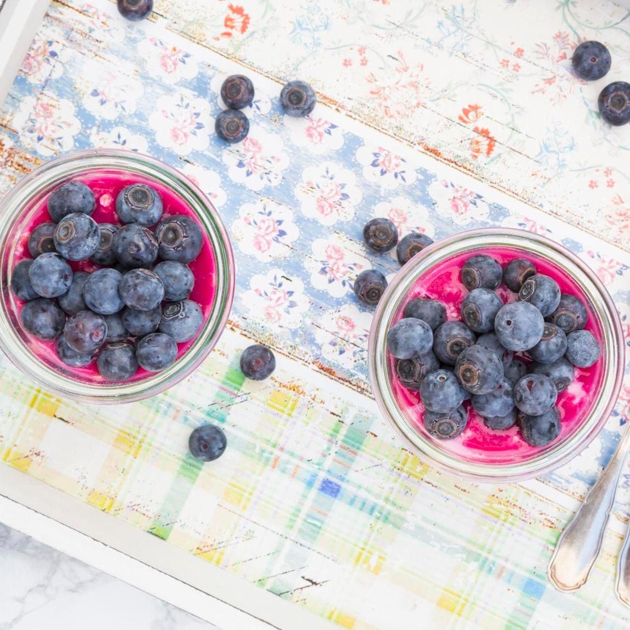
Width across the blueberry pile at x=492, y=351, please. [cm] 6.5 cm.
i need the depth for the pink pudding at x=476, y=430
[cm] 32.7 cm.
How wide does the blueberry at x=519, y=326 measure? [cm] 1.5 cm.
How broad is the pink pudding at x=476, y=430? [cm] 7.0 cm.
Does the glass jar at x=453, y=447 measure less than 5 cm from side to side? No.
